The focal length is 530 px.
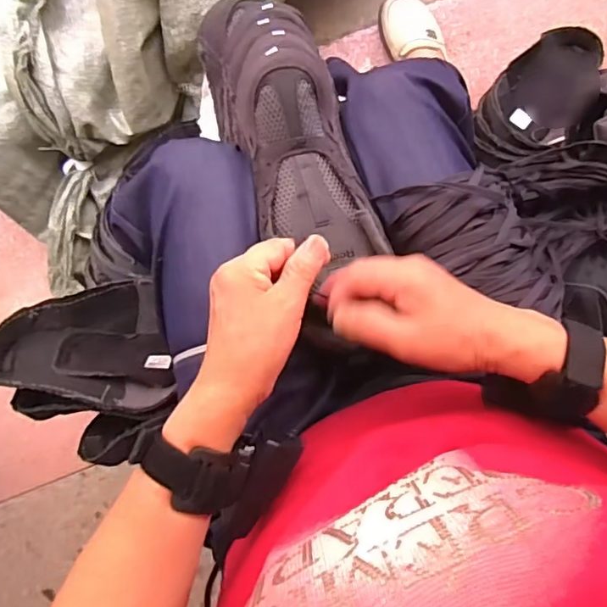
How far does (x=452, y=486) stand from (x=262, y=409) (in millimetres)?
223

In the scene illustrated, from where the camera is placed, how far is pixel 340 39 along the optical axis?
0.855 metres

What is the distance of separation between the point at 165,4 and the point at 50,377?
0.481m

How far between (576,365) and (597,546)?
5.63 inches

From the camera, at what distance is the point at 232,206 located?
0.430m

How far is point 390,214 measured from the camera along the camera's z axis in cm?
43.5

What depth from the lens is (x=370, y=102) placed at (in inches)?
17.47

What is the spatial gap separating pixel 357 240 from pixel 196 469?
203 millimetres

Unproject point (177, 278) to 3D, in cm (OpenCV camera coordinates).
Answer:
(-10.0, -2.1, 43.9)

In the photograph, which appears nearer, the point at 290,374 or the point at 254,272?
the point at 254,272

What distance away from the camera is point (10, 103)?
73.6 centimetres

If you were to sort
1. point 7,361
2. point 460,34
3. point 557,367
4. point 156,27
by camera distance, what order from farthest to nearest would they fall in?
point 460,34, point 156,27, point 7,361, point 557,367

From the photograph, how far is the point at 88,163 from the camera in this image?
805 mm

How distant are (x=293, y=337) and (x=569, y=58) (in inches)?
29.00

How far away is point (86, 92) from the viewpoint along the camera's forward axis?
2.397ft

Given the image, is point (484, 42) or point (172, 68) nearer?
point (172, 68)

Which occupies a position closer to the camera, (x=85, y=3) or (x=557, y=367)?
(x=557, y=367)

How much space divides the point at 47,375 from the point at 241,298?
13.90 inches

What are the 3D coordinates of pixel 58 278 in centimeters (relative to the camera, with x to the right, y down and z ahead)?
(-36.4, -4.0, 83.8)

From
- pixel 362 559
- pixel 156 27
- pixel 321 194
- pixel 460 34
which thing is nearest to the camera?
pixel 362 559

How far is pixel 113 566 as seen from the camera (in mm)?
303

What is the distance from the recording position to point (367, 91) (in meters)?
0.448

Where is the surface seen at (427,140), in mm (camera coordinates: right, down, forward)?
(103, -136, 427)
